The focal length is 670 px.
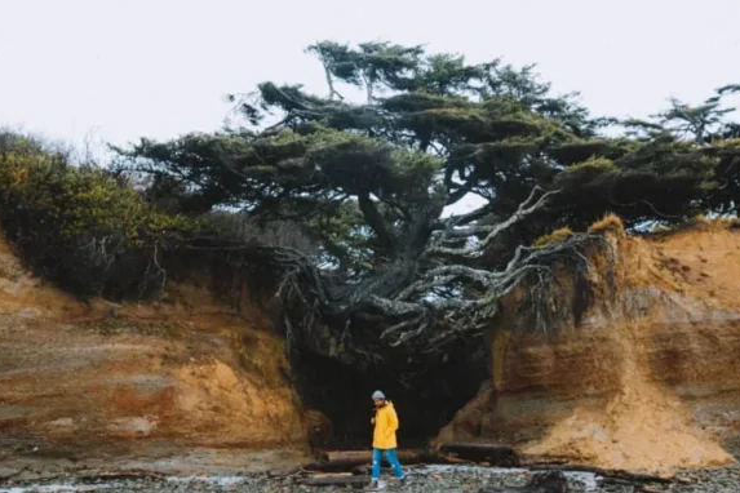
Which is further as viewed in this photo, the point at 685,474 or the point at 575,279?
the point at 575,279

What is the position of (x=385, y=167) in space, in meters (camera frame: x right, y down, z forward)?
(0.39, -1.90, 16.23)

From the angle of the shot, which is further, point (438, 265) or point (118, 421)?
point (438, 265)

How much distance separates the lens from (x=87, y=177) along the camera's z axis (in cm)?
1707

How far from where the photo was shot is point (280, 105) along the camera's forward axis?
60.4ft

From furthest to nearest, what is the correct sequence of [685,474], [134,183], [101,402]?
1. [134,183]
2. [101,402]
3. [685,474]

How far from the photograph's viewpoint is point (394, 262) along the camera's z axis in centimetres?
1826

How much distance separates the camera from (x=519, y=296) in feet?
56.7

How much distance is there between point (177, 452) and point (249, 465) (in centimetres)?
159

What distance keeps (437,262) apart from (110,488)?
9880 mm

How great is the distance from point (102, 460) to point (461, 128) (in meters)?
11.6

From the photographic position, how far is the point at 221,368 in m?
16.4

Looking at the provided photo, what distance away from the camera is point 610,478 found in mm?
12307

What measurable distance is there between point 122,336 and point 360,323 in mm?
6004

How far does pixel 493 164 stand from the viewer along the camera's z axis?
18.5m

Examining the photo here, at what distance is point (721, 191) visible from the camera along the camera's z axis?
782 inches

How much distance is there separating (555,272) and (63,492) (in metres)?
11.9

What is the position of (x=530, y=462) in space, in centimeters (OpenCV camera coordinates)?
(338, 456, 1399)

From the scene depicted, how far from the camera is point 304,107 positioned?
721 inches

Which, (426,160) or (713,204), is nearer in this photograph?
(426,160)

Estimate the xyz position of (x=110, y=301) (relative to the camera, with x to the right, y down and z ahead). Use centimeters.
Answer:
(-646, 138, 1693)

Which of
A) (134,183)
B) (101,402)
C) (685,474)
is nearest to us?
(685,474)

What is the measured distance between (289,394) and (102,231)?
617 centimetres
